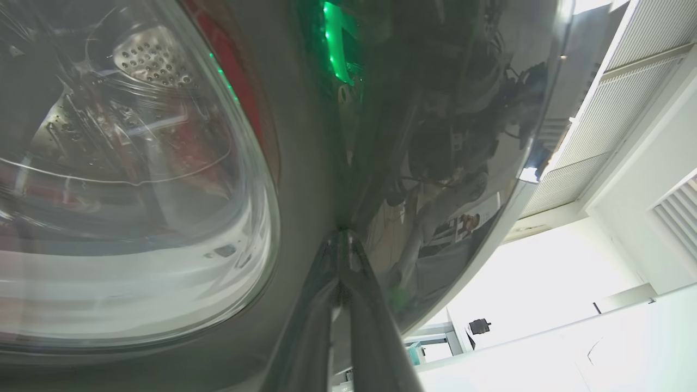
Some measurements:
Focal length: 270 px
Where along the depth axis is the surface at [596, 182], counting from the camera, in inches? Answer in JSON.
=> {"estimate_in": 79.4}
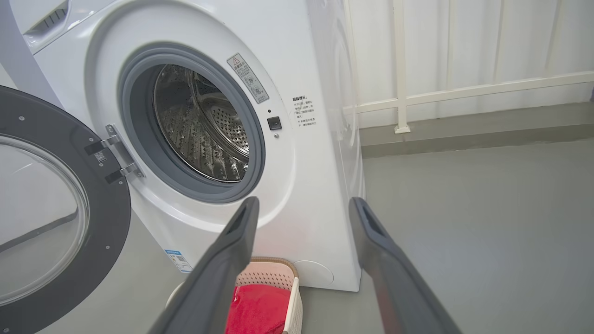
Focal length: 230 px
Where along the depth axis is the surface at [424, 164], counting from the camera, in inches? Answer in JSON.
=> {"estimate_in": 36.1}
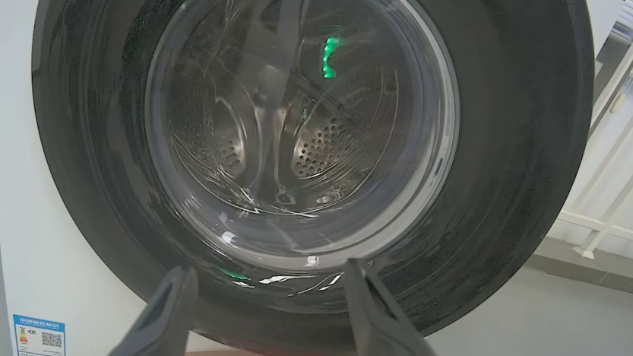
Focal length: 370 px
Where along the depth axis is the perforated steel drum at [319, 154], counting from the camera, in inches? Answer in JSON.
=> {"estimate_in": 16.2}
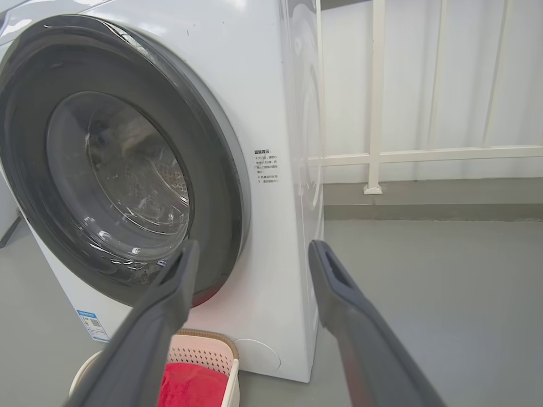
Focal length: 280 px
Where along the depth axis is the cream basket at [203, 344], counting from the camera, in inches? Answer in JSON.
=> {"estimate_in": 20.0}
